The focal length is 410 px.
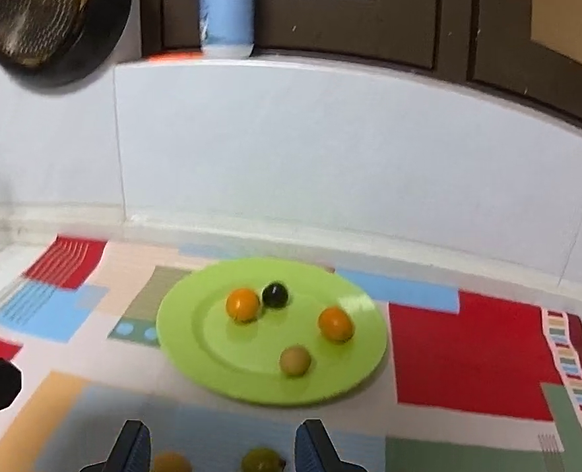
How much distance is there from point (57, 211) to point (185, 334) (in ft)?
1.00

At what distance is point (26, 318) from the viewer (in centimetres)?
36.0

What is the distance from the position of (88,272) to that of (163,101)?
226mm

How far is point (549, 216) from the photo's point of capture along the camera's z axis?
1.423 ft

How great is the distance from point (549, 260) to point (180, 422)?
478mm

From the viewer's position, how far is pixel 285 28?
17.73 inches

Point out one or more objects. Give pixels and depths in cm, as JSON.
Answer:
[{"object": "patchwork mat", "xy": [468, 356], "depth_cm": 38.3}, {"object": "pale yellowish fruit", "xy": [295, 361], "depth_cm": 32.1}, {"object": "lime green plate", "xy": [322, 383], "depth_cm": 31.3}, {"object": "dark round fruit", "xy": [274, 295], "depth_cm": 40.7}]

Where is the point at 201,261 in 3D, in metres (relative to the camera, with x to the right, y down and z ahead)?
(-0.106, 0.029, 0.474)

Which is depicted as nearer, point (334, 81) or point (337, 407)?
point (337, 407)

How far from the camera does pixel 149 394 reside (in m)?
0.29

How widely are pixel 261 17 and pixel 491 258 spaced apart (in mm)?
401

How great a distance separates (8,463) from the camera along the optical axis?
208mm

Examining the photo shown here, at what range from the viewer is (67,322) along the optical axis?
36.5 cm

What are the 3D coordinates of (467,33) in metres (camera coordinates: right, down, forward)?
(0.221, -0.256, 0.422)

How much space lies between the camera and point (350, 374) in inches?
12.73

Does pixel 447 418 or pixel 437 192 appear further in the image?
pixel 437 192

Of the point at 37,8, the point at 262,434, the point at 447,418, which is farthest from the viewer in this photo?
the point at 37,8

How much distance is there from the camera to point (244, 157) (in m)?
0.46
